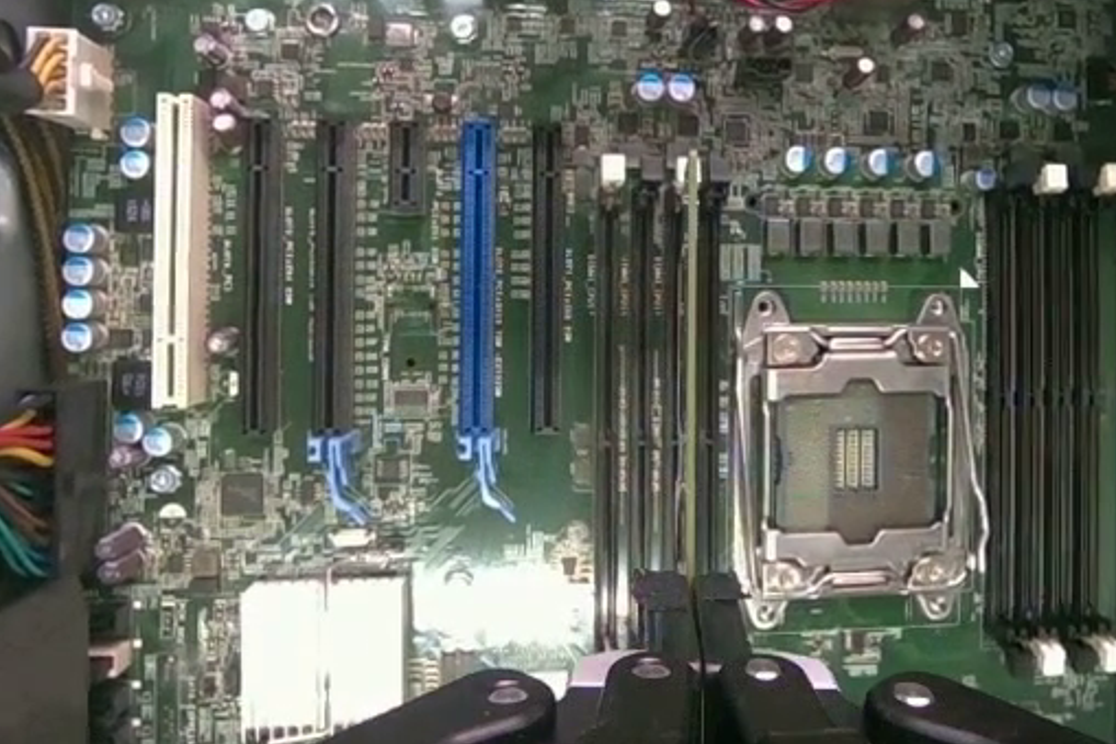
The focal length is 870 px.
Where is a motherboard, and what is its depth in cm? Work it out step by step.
Location: (496, 303)
Edges: (113, 387), (1113, 369)
Size in the image = √((1113 - 113)² + (387 - 369)²) = 1000 px
True size ≈ 30.6 cm
Depth = focal length × true size / size in the image = 870 × 30.6 / 1000 = 26.6 cm
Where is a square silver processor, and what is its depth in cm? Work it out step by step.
Location: (856, 483)
Edges: (853, 325), (861, 592)
Size in the image = √((861 - 853)² + (592 - 325)²) = 267 px
True size ≈ 8.3 cm
Depth = focal length × true size / size in the image = 870 × 8.3 / 267 = 27.0 cm
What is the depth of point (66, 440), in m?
0.224
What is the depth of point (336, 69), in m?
0.255
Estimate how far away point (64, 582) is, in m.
0.214
